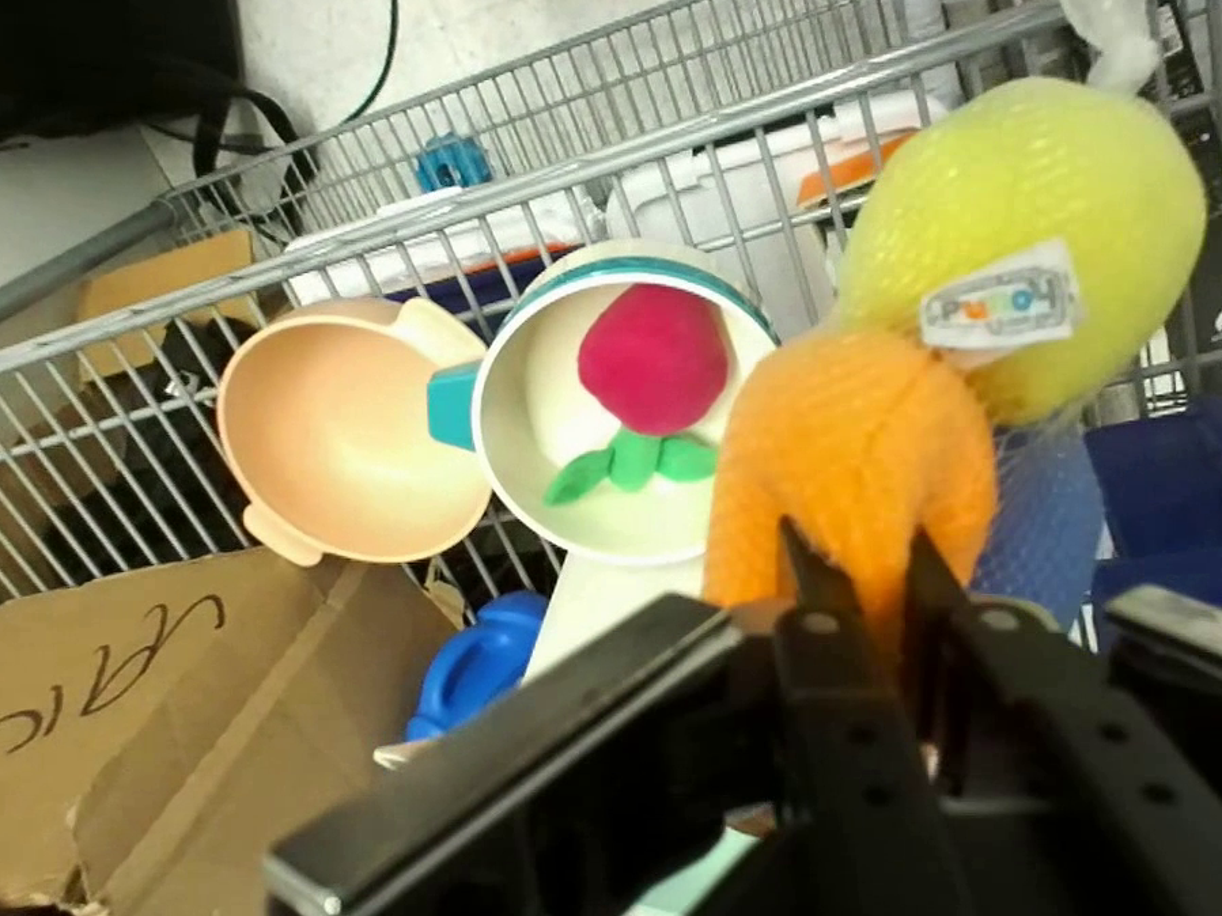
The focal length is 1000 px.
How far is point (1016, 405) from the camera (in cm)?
17.9
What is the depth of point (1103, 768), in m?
0.090
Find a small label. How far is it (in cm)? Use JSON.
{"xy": [1005, 309], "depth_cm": 16.7}
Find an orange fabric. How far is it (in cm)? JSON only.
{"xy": [854, 451], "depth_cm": 15.4}
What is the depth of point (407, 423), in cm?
46.5
